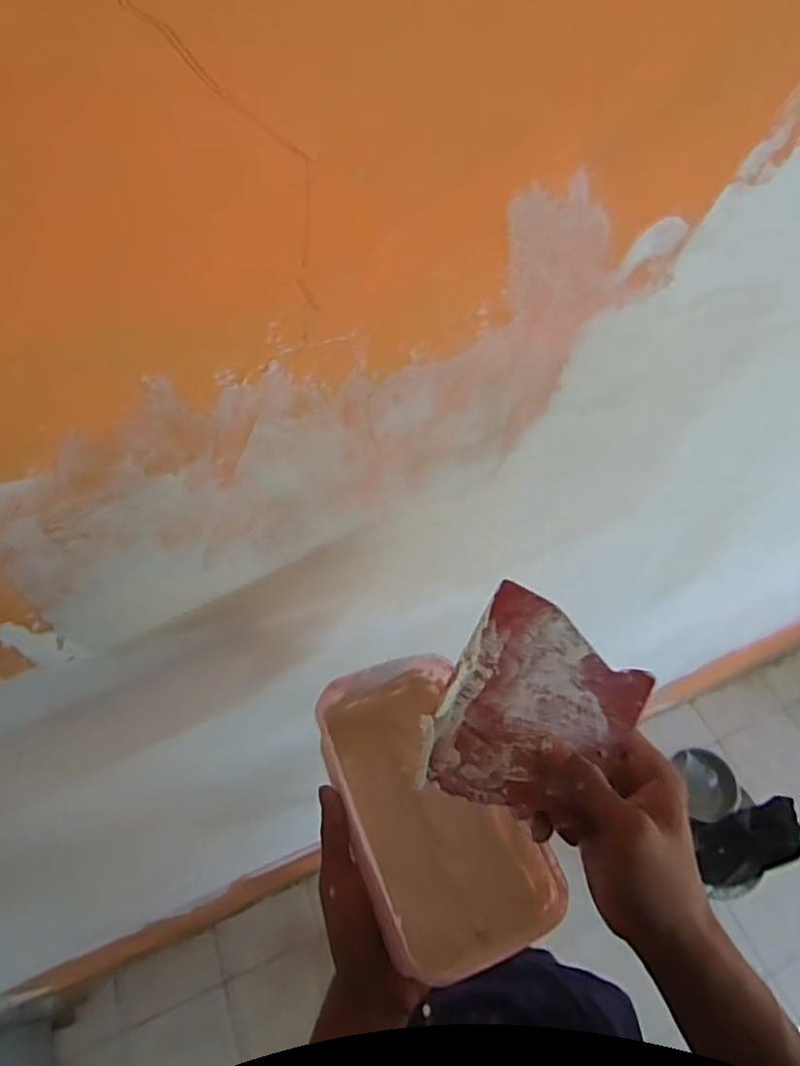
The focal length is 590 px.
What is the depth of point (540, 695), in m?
0.340
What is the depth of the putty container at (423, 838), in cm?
40.0
